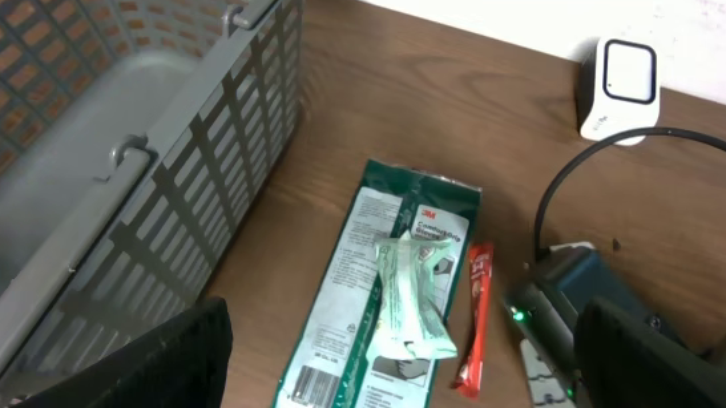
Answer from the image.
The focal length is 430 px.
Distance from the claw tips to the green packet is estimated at 15.8 in.
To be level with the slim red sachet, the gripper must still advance 7.9 in.
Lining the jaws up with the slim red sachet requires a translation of 2.5 in to the right and 11.1 in down.
